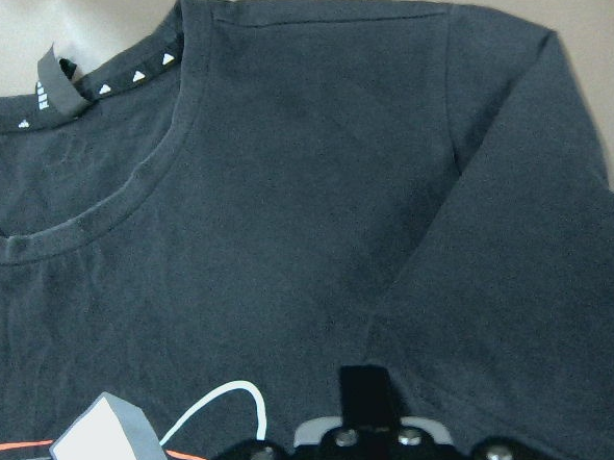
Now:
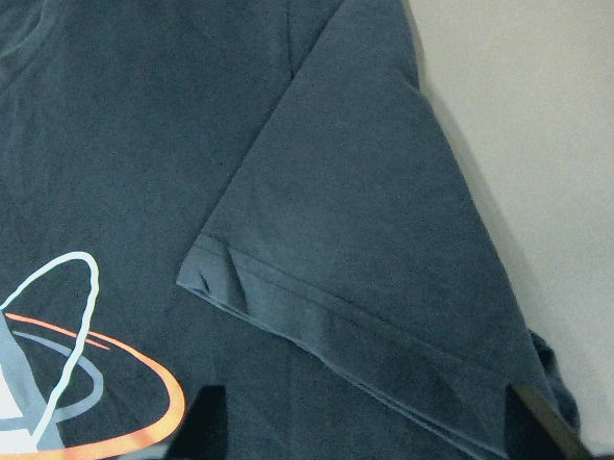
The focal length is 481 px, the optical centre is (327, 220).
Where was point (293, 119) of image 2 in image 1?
[473, 230]
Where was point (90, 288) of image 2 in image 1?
[256, 422]
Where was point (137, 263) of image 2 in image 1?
[308, 394]
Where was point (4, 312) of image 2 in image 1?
[165, 449]
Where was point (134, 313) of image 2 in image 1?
hidden
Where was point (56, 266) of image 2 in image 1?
[217, 398]
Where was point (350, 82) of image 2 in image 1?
[534, 187]
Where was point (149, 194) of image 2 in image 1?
[312, 314]
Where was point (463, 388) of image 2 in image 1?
out of view
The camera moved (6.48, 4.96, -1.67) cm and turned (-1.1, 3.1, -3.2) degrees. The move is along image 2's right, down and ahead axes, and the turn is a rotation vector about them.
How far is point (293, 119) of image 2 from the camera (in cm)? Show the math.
Match in image 1: (473, 230)
Lens distortion: small
Corrected for the turn = (473, 230) rotated by (1.1, -3.1, 3.2) degrees = (444, 228)
Disparity in x = 444 - 293 = 151 px
Pixels from centre = 444 - 327 = 117 px
Depth = (focal length * move right - pixels from centre * move ahead) / disparity = (481 * 6.48 - 117 * (-1.67)) / 151 = (3116.88 - (-195.39)) / 151 = 3312.27 / 151 = 21.9 cm
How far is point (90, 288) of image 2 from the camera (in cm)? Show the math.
Match in image 1: (256, 422)
Lens distortion: small
Corrected for the turn = (256, 422) rotated by (1.1, -3.1, 3.2) degrees = (219, 408)
Disparity in x = 219 - 90 = 129 px
Pixels from centre = 219 - 327 = -108 px
Depth = (focal length * move right - pixels from centre * move ahead) / disparity = (481 * 6.48 - (-108) * (-1.67)) / 129 = (3116.88 - 180.36) / 129 = 2936.52 / 129 = 22.8 cm
